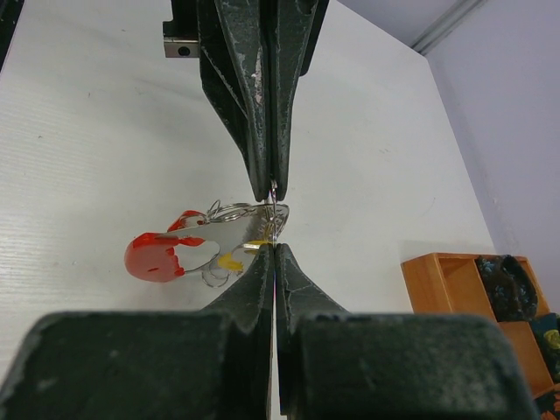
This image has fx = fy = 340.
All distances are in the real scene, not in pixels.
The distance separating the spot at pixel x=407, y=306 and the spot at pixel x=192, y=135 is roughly 12.2 in.
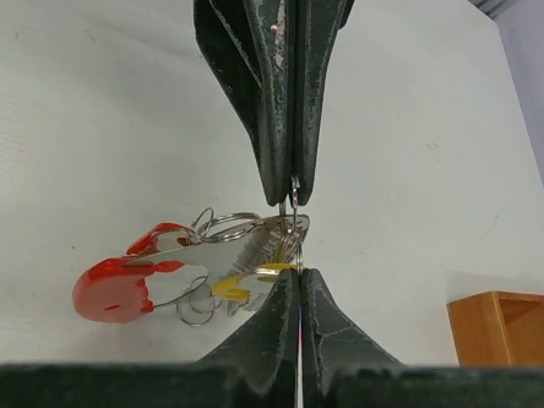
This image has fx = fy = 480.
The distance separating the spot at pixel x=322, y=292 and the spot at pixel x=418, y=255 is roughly 13.0 in.
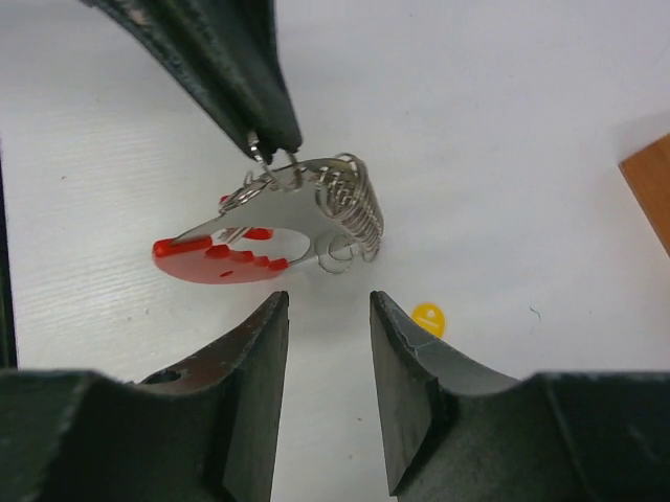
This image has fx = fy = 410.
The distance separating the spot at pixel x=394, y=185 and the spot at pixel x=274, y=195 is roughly 6.1 in.
